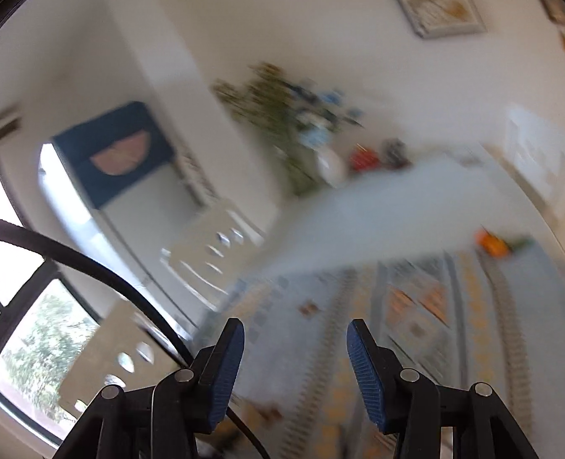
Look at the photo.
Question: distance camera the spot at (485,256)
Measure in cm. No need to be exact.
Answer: Around 36 cm.

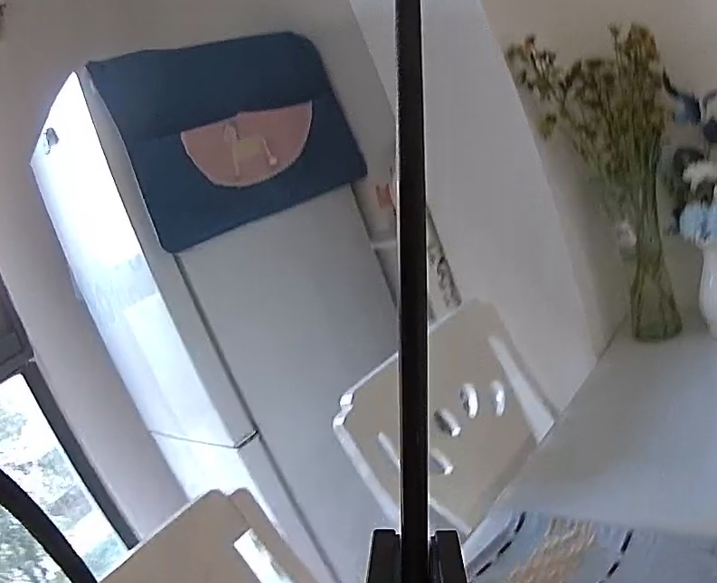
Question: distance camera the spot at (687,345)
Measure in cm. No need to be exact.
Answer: Around 80 cm.

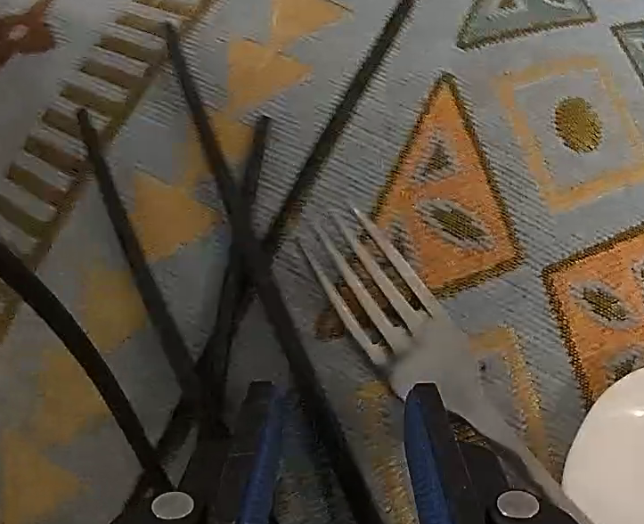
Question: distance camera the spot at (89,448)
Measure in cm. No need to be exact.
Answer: Around 13 cm.

